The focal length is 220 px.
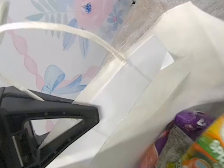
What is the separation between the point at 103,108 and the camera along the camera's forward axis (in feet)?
0.677

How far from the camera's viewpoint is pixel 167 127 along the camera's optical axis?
0.290 m

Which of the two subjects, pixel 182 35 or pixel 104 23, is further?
pixel 104 23

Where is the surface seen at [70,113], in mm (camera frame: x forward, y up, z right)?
(193, -24, -35)

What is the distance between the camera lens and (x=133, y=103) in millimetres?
217

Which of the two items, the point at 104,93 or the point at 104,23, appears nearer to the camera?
the point at 104,93

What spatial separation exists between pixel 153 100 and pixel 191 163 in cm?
7.8

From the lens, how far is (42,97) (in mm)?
191

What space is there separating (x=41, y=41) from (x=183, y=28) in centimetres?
48.7

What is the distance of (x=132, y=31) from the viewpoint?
0.613 metres

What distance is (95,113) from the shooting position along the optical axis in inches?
8.03

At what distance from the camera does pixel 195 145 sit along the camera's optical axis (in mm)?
240

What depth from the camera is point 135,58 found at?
0.191 metres

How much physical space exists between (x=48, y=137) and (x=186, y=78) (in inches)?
5.77

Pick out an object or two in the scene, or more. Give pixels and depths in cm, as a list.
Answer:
- purple packet (160, 160): 29.0 cm

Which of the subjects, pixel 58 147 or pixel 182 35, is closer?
pixel 182 35

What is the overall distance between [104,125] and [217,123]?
0.386 ft

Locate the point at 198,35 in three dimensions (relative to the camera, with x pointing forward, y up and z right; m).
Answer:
(0.167, 0.034, 0.065)
